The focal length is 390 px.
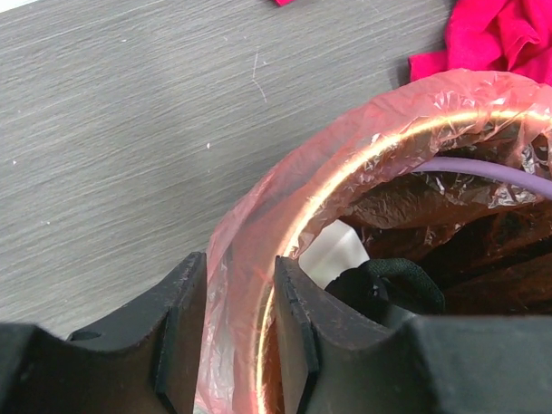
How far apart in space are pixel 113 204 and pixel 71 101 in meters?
0.119

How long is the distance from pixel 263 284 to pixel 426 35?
1.388ft

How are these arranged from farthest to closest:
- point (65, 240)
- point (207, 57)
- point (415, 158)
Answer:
point (207, 57) > point (65, 240) > point (415, 158)

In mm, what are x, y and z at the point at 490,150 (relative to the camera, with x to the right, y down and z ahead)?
(97, -25, 185)

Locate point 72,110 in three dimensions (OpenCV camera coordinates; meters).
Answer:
(-0.217, -0.103, 0.400)

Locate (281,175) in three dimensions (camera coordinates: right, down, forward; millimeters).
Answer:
(2, -16, 197)

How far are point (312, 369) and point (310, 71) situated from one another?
0.420 meters

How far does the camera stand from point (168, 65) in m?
0.418

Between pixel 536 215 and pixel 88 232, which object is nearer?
pixel 536 215

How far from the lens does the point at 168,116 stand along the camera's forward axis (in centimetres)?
41.5

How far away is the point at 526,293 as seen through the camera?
0.820 ft

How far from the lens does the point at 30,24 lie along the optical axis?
0.398 meters

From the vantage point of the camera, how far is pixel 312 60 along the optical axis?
444 millimetres

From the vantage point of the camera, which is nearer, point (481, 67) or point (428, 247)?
point (428, 247)

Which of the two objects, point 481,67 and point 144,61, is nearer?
point 144,61

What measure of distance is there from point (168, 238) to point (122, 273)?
0.059m

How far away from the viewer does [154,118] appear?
0.413 metres

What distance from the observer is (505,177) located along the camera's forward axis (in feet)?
0.608

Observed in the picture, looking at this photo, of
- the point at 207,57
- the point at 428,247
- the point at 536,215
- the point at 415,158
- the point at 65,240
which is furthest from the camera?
the point at 207,57

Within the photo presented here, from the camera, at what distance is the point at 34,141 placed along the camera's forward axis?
392 millimetres

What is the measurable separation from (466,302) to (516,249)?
59 mm

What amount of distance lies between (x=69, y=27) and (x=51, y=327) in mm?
319

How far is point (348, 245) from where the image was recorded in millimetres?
279
